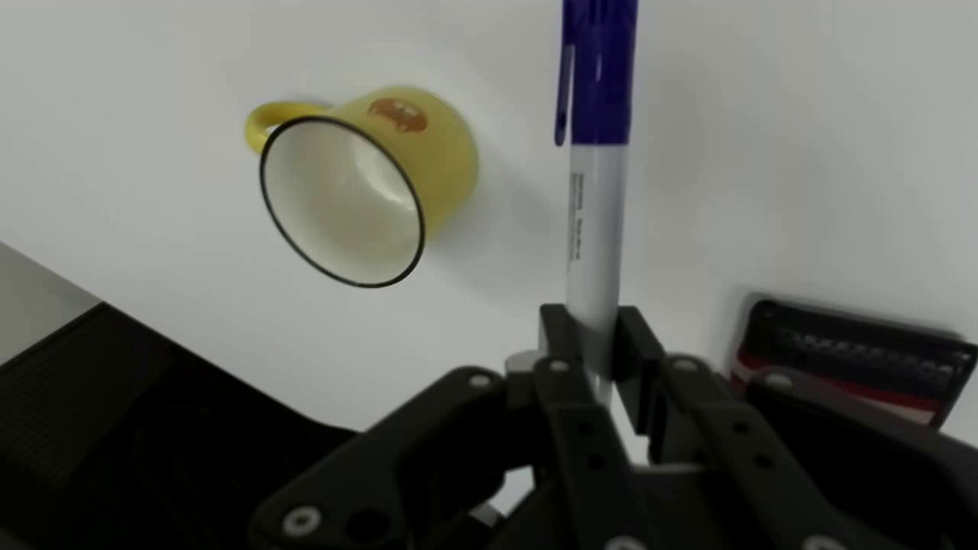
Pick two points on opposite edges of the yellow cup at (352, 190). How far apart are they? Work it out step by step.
Actual size: about 11.9 cm
Edges: (266, 202), (476, 174)
Apparent size = sqrt((476 - 266)^2 + (202 - 174)^2) = 212 px
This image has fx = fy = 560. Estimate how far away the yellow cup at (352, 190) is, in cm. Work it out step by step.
Distance from the camera = focal length * actual size / apparent size = 560 * 11.9 / 212 = 31.4 cm
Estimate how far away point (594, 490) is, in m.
0.081
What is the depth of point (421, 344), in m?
0.459
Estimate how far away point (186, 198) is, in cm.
46.2
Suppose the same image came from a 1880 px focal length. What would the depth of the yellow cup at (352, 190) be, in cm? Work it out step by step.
Distance from the camera = focal length * actual size / apparent size = 1880 * 11.9 / 212 = 105.5 cm
